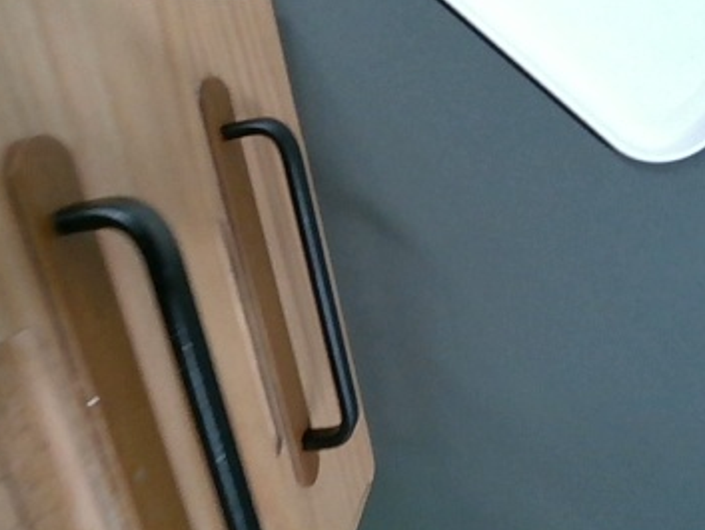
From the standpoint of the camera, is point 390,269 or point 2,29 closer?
point 2,29

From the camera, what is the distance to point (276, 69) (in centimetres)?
43.4

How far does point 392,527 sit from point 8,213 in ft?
1.405

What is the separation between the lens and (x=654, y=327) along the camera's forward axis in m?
0.466

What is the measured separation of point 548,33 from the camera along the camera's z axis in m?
0.425

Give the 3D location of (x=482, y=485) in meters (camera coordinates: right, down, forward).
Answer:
(0.088, 0.150, 0.527)

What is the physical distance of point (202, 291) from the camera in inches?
12.06

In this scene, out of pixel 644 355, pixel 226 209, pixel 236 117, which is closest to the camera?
pixel 226 209

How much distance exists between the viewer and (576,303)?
47.2 centimetres

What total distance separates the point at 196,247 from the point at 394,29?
0.206 meters

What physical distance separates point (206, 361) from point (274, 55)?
25.7cm

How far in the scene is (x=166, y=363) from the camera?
0.843 feet

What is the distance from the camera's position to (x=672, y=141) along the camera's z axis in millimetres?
429

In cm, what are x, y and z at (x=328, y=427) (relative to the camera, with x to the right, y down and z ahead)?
(-1.4, 8.9, 42.0)

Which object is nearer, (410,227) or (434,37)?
(434,37)

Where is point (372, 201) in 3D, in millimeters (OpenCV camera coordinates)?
(12, -39, 480)

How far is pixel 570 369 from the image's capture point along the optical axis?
0.486 meters

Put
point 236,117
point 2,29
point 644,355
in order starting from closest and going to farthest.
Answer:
point 2,29 < point 236,117 < point 644,355

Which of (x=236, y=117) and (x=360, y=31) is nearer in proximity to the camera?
(x=236, y=117)

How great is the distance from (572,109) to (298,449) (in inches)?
9.29

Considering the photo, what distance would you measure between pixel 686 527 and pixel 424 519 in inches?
6.69

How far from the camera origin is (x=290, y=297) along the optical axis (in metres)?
0.398

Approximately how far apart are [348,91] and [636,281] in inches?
7.95
